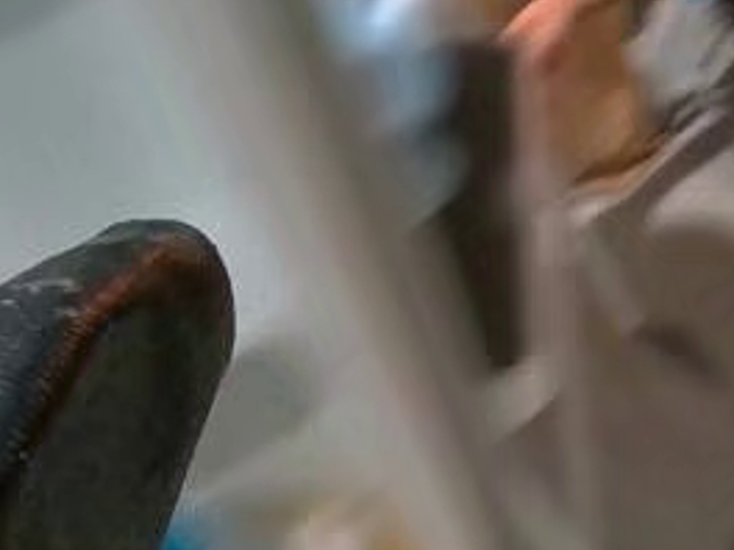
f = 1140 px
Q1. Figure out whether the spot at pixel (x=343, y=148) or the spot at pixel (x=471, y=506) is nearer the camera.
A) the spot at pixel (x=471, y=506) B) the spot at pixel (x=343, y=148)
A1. B

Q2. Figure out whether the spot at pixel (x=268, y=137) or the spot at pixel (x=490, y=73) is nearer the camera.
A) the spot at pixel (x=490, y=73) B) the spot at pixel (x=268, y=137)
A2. B

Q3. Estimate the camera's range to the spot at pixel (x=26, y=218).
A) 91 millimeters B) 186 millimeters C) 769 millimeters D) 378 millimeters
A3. D

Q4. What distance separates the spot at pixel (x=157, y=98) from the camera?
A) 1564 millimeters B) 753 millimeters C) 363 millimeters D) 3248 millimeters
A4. C

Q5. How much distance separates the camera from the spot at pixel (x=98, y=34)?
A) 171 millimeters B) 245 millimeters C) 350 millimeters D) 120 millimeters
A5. C

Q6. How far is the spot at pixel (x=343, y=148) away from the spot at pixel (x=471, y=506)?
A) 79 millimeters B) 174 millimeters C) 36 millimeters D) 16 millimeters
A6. B

